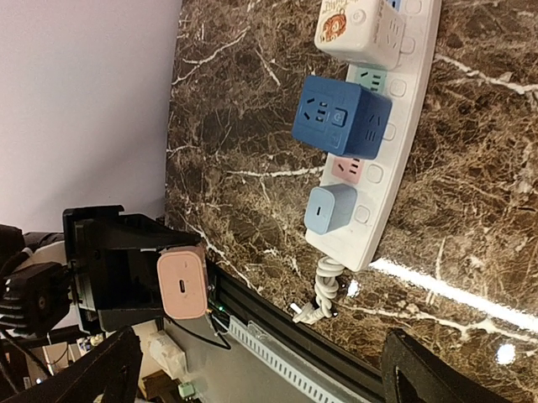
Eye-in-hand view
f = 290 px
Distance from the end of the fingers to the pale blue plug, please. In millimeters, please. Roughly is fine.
Something like 172 millimetres.
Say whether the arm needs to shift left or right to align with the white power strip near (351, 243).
My answer: right.
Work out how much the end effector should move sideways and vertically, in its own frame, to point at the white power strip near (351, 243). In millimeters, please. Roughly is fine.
Shift 91 millimetres right and 71 millimetres down.
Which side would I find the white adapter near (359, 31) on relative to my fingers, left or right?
From what I can see, right.
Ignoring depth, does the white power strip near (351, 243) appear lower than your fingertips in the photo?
No.
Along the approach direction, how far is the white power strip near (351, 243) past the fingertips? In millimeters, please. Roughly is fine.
173 millimetres forward.
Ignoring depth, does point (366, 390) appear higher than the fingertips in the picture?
No.
